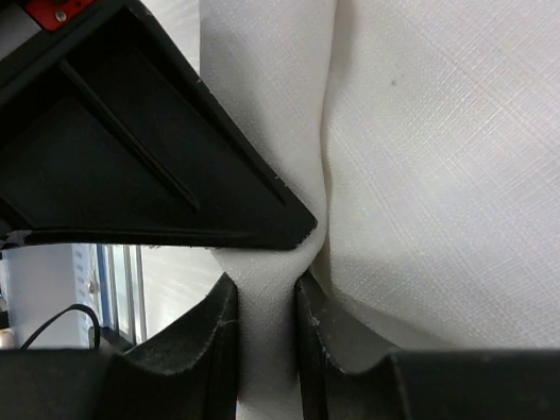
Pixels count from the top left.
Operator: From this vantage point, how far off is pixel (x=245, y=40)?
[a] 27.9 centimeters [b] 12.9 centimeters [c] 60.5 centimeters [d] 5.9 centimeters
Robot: [b]
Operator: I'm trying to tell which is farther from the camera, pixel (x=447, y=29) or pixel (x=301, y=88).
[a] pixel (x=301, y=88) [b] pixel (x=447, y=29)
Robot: [a]
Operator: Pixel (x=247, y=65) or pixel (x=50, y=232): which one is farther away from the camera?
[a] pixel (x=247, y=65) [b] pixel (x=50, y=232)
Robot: [a]
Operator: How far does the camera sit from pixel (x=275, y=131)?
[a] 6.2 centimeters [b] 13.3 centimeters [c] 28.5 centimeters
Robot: [b]
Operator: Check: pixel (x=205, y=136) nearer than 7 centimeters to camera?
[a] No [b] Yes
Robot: [a]
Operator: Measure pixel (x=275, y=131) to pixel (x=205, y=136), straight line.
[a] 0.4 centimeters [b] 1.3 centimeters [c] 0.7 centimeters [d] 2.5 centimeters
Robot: [d]
